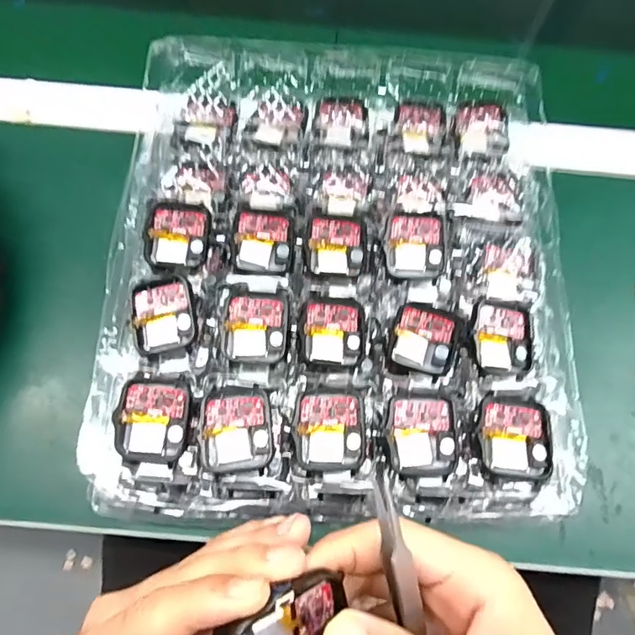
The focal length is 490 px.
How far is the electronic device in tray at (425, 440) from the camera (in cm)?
26.6
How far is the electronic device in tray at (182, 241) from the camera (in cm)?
30.2
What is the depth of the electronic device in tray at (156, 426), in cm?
25.9
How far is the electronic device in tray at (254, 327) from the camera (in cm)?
28.3
